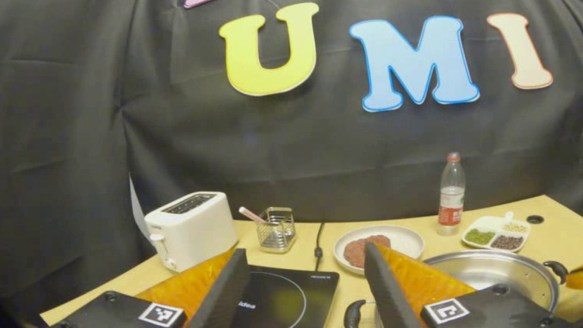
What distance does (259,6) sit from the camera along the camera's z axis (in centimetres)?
70.4

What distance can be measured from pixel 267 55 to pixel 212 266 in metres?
0.757

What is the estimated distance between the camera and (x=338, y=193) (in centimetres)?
75.6

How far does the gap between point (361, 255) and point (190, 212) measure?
1.343 feet

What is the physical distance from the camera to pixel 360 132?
694mm

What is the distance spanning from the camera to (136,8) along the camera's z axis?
2.803 feet

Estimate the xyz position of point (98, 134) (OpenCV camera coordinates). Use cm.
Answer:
(-78.3, -11.1, 76.9)

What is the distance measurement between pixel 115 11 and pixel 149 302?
141.5 cm

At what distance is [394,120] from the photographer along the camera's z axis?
0.657 meters

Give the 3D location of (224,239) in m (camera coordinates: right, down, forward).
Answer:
(-0.185, 0.238, 0.639)

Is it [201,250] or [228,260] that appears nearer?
[228,260]

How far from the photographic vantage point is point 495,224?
0.468 meters

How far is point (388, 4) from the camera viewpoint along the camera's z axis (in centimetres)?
58.1

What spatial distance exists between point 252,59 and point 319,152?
40.3 centimetres

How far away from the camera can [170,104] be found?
83.6cm

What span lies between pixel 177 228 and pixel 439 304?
53.0 cm

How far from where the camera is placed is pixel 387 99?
2.150ft

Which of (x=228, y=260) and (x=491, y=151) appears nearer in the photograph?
(x=228, y=260)

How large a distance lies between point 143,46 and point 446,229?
1.364 meters

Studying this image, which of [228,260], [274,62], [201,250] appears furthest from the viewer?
[274,62]

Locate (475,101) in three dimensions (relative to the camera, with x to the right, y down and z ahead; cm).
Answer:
(54.8, -19.8, 56.4)

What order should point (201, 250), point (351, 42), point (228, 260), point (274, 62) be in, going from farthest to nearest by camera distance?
point (274, 62), point (351, 42), point (201, 250), point (228, 260)
